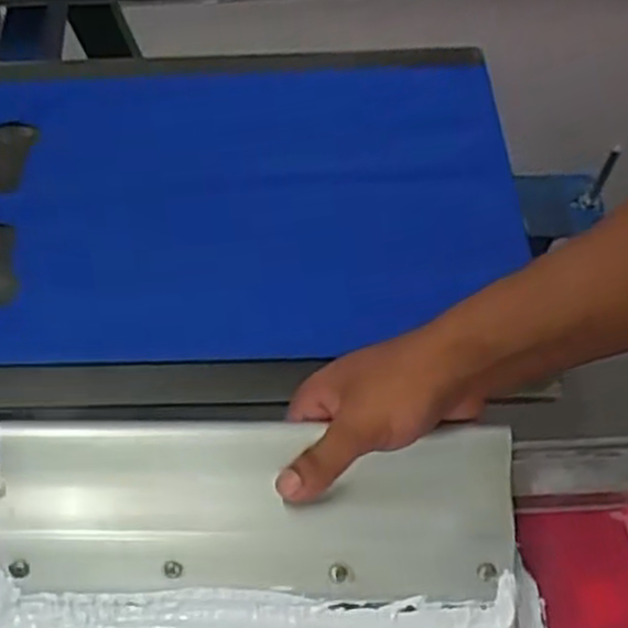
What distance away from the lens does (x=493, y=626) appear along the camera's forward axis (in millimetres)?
480

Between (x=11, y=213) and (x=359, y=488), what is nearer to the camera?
(x=359, y=488)

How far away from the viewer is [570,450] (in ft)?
1.848

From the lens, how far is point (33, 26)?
94.3 centimetres

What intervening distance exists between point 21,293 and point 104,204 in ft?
0.387

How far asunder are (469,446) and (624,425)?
0.470ft

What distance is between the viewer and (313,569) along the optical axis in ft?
1.559

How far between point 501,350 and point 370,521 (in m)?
0.121

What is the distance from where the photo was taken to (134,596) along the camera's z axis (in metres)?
0.466

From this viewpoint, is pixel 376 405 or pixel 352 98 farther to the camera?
pixel 352 98

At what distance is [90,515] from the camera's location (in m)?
0.470

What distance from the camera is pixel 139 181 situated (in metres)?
0.777

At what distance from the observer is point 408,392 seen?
46.5 centimetres

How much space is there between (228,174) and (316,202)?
3.38 inches

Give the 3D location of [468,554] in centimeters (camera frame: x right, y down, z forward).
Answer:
(8.8, 13.9, 48.1)

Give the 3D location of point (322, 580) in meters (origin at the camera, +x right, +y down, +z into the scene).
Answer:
(0.005, 0.154, 0.475)

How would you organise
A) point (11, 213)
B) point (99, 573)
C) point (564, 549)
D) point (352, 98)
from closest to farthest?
point (99, 573) → point (564, 549) → point (11, 213) → point (352, 98)

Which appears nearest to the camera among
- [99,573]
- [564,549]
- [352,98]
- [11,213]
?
[99,573]

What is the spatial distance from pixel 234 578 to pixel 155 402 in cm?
19.8

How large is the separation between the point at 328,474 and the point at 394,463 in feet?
0.125

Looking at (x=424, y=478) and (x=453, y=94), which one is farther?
(x=453, y=94)

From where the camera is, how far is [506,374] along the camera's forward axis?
1.597 feet

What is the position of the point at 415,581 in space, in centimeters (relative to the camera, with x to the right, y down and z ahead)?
(5.8, 15.5, 47.9)
